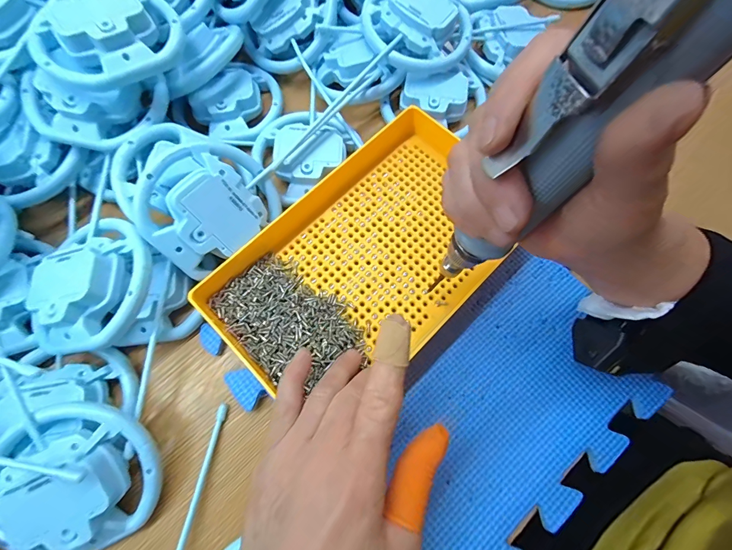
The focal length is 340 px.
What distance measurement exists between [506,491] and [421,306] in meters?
0.14

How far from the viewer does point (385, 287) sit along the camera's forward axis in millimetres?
275

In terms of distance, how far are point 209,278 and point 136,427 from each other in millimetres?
111

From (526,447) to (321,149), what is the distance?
28.9 centimetres

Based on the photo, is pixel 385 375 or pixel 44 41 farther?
pixel 44 41

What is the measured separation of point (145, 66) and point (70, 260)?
15.4 cm

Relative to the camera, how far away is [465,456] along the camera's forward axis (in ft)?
0.82

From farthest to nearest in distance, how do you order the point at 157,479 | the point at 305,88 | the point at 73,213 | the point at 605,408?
1. the point at 305,88
2. the point at 73,213
3. the point at 605,408
4. the point at 157,479

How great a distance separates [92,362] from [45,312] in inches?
1.98

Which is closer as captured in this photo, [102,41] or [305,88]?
[102,41]

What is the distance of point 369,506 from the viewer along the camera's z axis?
150 mm

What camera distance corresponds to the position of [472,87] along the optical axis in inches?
13.83

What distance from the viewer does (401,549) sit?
15.8 centimetres

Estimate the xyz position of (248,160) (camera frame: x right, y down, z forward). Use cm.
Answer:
(-9.5, -9.2, 27.7)

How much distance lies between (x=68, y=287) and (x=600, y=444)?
15.45 inches

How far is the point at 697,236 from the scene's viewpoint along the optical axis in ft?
0.59

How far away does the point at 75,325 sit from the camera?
0.23m

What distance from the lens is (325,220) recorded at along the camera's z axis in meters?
0.30

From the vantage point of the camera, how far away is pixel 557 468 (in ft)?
0.82

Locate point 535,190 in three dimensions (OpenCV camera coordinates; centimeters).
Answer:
(6.9, -3.4, 14.0)

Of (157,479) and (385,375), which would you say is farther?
(157,479)

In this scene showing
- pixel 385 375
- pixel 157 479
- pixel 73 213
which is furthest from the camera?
pixel 73 213

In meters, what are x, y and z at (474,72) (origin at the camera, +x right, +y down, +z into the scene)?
(0.113, -0.210, 0.357)
